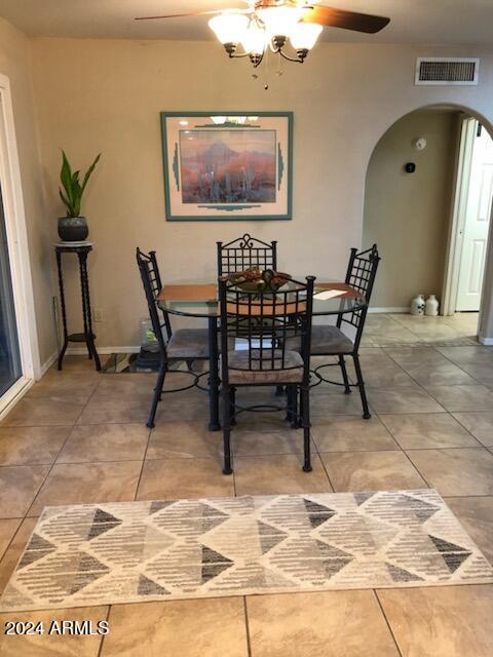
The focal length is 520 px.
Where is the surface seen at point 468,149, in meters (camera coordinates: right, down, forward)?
(2.24, -1.81, 5.23)

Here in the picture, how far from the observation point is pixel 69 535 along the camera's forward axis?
2.08 metres

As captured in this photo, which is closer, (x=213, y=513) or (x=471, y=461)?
(x=213, y=513)

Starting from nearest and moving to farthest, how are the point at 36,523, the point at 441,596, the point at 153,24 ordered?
the point at 441,596, the point at 36,523, the point at 153,24

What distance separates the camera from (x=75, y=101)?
3906 millimetres

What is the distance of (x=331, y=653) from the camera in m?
1.57

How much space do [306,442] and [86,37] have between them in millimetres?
3266

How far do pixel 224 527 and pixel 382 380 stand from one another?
2.00m

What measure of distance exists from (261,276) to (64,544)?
1591 mm

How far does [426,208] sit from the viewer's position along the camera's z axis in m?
5.55

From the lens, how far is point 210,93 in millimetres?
3959

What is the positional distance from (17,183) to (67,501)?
87.6 inches

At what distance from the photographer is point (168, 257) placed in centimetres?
424

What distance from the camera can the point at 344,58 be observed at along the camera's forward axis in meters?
3.95

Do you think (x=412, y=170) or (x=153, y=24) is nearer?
(x=153, y=24)

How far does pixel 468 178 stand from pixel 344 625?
4.82 meters

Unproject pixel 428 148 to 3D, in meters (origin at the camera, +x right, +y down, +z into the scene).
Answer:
(1.90, -1.88, 5.42)

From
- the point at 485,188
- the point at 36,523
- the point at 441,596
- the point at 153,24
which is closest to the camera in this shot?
the point at 441,596

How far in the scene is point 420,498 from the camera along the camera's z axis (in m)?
2.31

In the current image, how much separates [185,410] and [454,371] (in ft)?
6.85

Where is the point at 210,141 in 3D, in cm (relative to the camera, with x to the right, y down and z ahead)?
(-28, -146, 404)

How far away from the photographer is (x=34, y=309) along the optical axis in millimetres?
3754

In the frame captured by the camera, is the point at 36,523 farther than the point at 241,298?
No
